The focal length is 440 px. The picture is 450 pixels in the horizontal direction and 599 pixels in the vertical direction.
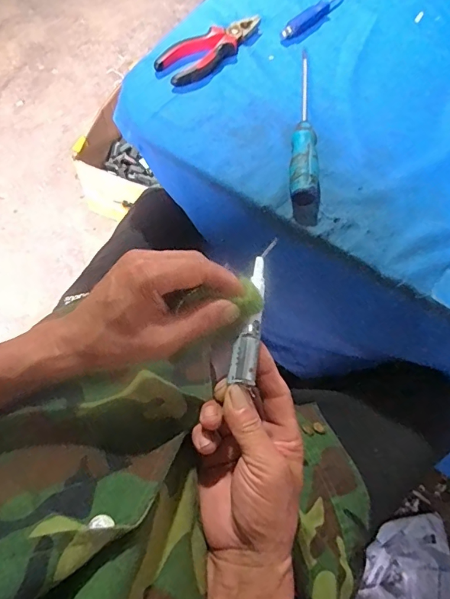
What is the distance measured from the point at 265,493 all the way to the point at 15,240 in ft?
3.421

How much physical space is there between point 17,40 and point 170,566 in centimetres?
163.8

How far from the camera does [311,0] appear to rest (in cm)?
61.0

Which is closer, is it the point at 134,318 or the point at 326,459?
the point at 134,318

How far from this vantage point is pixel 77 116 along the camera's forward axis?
130.6cm

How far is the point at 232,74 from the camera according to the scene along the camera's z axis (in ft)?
1.784

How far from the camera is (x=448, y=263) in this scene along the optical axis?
46.6 centimetres

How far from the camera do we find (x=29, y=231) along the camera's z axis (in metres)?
1.135

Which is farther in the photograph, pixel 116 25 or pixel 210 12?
pixel 116 25

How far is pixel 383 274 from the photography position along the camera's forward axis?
460 millimetres

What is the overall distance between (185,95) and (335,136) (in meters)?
0.186

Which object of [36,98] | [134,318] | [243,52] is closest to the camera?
[134,318]

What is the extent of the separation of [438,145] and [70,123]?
1108mm

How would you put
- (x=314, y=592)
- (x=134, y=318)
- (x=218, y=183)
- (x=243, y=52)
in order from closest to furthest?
(x=134, y=318) → (x=314, y=592) → (x=218, y=183) → (x=243, y=52)

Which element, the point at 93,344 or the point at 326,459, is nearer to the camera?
the point at 93,344

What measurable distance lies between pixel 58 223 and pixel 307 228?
0.873 meters

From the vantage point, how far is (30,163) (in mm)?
1219

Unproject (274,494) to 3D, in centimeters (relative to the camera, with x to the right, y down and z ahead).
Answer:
(3.3, 13.2, 30.7)

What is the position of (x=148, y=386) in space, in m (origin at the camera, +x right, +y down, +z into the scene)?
(-0.073, 0.082, 0.415)

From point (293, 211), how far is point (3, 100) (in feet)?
4.076

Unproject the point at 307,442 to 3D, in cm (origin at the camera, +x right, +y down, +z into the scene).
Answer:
(9.0, 15.6, 49.6)

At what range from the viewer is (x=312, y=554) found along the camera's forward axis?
0.424m

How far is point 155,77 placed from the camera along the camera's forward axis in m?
0.528
